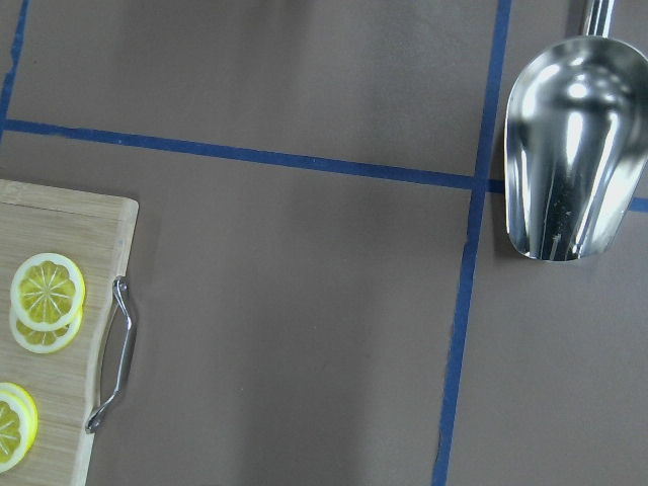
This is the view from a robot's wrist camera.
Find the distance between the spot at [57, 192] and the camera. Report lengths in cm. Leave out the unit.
36.1
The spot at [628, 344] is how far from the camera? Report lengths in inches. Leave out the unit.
12.6
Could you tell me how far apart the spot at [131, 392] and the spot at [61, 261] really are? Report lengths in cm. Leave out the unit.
11.1
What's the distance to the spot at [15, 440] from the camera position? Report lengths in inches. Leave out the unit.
13.2
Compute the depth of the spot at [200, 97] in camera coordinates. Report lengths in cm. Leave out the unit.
37.2
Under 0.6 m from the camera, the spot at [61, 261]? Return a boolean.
True
